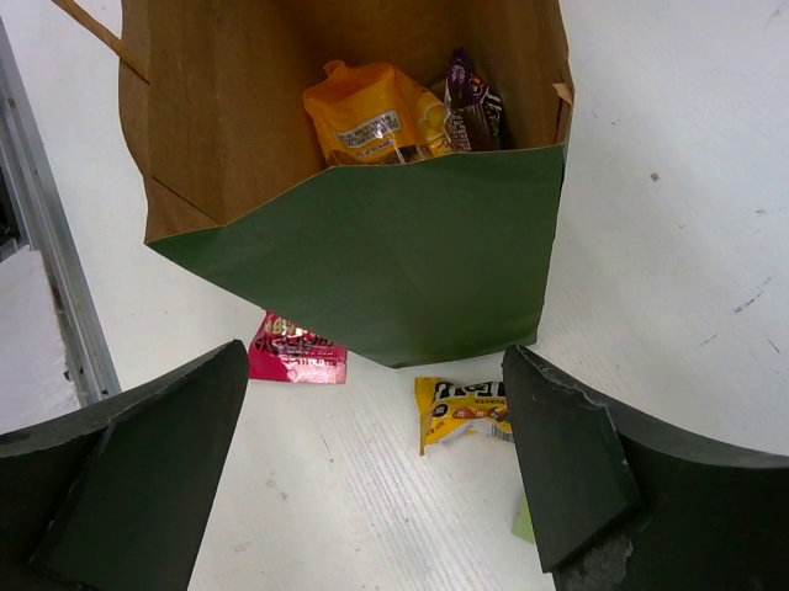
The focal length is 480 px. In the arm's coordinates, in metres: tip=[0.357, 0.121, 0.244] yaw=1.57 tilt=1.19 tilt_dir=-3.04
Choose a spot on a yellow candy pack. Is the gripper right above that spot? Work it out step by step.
Yellow candy pack: at (453, 411)
Going straight down, the gripper lands at: (449, 405)
Error right in the image ≈ 0.002 m
Error up in the image ≈ -0.004 m
Image right, in the arm's axes = (cos(yaw), sin(yaw)) = (cos(1.57), sin(1.57)) = (0.001, 1.000)
Image up, in the arm's axes = (-sin(yaw), cos(yaw)) = (-1.000, 0.001)
Move = error right × image right + error up × image up = 0.002 × (0.001, 1.000) + (-0.004) × (-1.000, 0.001) = (0.004, 0.002) m
Target = tip + move = (0.357, 0.121) + (0.004, 0.002) = (0.361, 0.123) m
Length of the move = √(0.004² + 0.002²) = 0.004 m
Lined up (within 0.02 m)? 0.004 < 0.02, so yes
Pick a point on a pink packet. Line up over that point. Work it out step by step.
Pink packet: at (286, 353)
Going straight down, the gripper lands at: (449, 405)
Error right in the image ≈ -0.140 m
Error up in the image ≈ 0.046 m
Image right, in the arm's axes = (cos(yaw), sin(yaw)) = (cos(1.57), sin(1.57)) = (0.001, 1.000)
Image up, in the arm's axes = (-sin(yaw), cos(yaw)) = (-1.000, 0.001)
Move = error right × image right + error up × image up = -0.140 × (0.001, 1.000) + 0.046 × (-1.000, 0.001) = (-0.046, -0.140) m
Target = tip + move = (0.357, 0.121) + (-0.046, -0.140) = (0.311, -0.019) m
Length of the move = √((-0.046)² + (-0.140)²) = 0.147 m
Lined up to begin with (within 0.02 m)? 0.147 ≥ 0.02, so no
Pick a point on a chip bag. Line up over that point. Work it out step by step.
Chip bag: at (374, 116)
Going straight down, the gripper lands at: (449, 405)
Error right in the image ≈ -0.036 m
Error up in the image ≈ 0.176 m
Image right, in the arm's axes = (cos(yaw), sin(yaw)) = (cos(1.57), sin(1.57)) = (0.001, 1.000)
Image up, in the arm's axes = (-sin(yaw), cos(yaw)) = (-1.000, 0.001)
Move = error right × image right + error up × image up = -0.036 × (0.001, 1.000) + 0.176 × (-1.000, 0.001) = (-0.176, -0.036) m
Target = tip + move = (0.357, 0.121) + (-0.176, -0.036) = (0.181, 0.085) m
Length of the move = √((-0.176)² + (-0.036)²) = 0.180 m
Lined up to begin with (within 0.02 m)? 0.180 ≥ 0.02, so no
